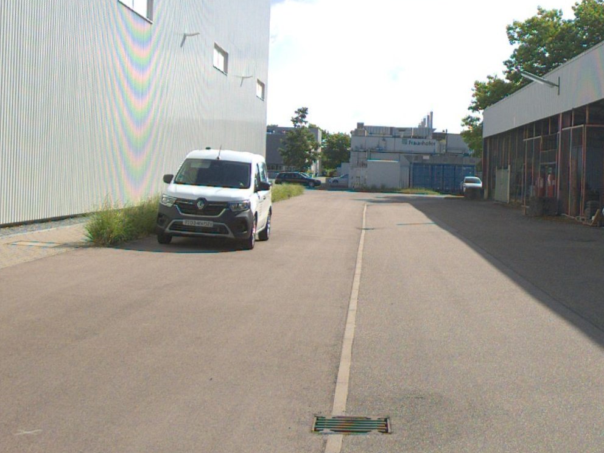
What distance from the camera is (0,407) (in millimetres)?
6333

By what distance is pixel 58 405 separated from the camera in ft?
21.8

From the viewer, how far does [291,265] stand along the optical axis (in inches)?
646

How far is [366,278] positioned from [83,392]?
27.6ft

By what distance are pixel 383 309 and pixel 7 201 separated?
10.5 metres

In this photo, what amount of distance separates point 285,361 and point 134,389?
1638mm

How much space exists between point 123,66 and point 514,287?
1702 centimetres

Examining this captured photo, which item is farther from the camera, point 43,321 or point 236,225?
point 236,225

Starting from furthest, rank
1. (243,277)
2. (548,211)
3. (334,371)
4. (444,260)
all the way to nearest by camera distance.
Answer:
(548,211) → (444,260) → (243,277) → (334,371)

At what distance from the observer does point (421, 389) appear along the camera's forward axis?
23.7 ft

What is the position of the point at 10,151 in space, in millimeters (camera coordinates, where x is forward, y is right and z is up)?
(19570, -5599, 1388)

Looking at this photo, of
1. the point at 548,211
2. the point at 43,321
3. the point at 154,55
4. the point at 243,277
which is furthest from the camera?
the point at 548,211

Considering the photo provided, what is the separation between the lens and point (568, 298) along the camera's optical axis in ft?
40.3

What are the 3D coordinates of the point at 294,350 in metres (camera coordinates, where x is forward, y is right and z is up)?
(8.95, -0.06, -1.06)

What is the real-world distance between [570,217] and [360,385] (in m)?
28.6

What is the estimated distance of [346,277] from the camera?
49.2 feet

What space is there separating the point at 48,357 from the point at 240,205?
1062 centimetres

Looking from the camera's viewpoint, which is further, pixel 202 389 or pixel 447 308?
pixel 447 308

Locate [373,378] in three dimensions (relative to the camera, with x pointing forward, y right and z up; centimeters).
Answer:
(778, 57, -114)

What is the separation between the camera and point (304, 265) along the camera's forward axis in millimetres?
16542

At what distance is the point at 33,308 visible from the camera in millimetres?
10483

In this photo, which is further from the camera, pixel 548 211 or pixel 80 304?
pixel 548 211

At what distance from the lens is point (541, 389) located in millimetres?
7155
